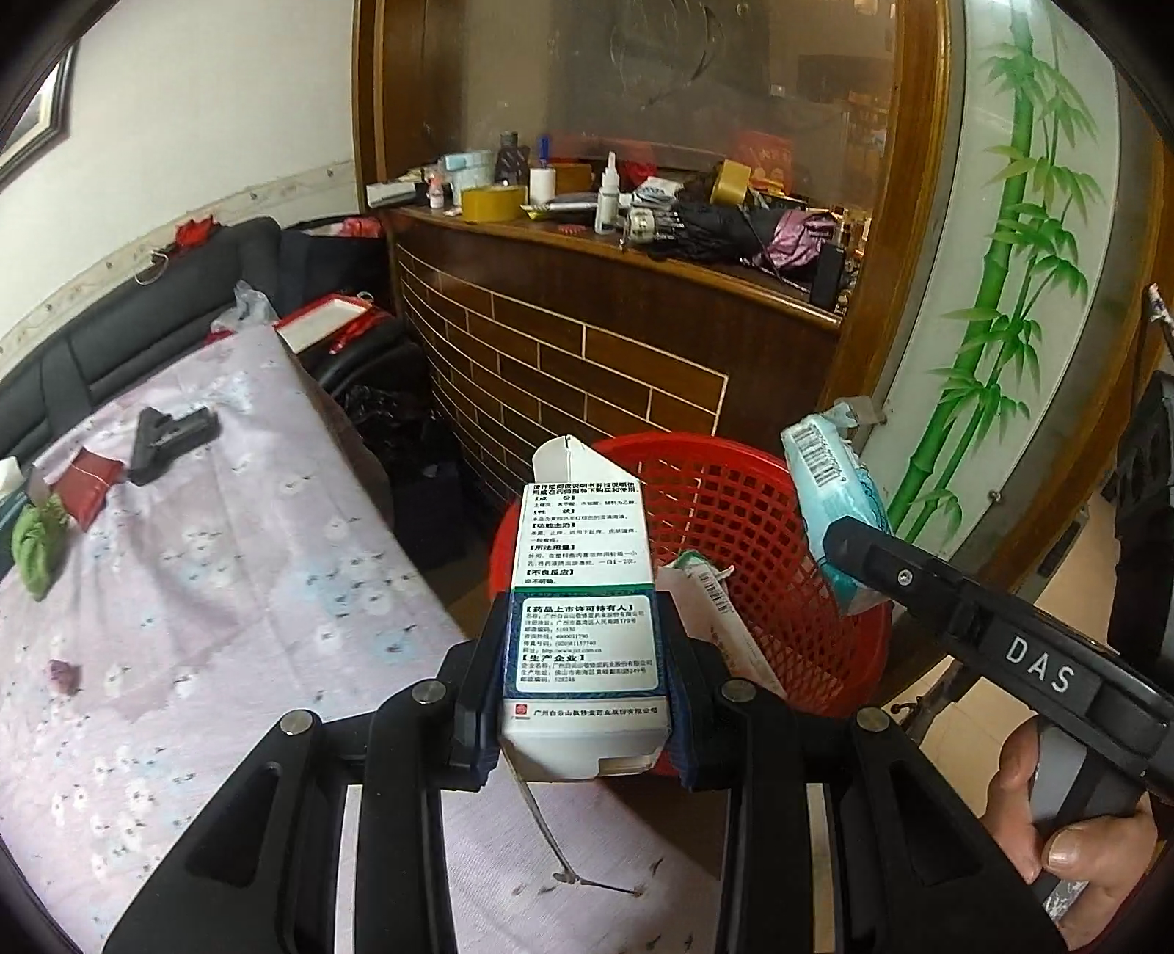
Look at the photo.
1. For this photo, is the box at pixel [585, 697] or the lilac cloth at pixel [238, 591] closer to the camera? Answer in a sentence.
The box is nearer.
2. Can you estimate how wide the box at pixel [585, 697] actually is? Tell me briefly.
Somewhere near 0.03 m.
